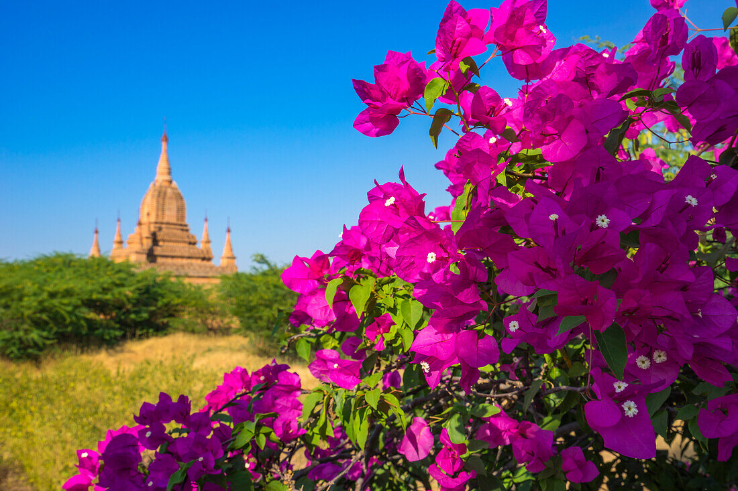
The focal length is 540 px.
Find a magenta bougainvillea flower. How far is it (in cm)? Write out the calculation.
Position in the image: (335, 368)
Endpoints: (314, 360), (361, 380)
Apparent size = sqrt((361 - 314)**2 + (380 - 360)**2) = 51 px
True size ~ 5.2 cm
Depth = focal length * true size / apparent size = 540 * 5.2 / 51 = 55.1 cm
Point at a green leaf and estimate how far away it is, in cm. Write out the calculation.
Position in the image: (613, 349)
Endpoints: (608, 327), (620, 380)
Apparent size = sqrt((620 - 608)**2 + (380 - 327)**2) = 54 px
True size ~ 4.6 cm
Depth = focal length * true size / apparent size = 540 * 4.6 / 54 = 46.0 cm
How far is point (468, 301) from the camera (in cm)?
48.3
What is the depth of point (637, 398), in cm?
47.9
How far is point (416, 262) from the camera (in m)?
0.50
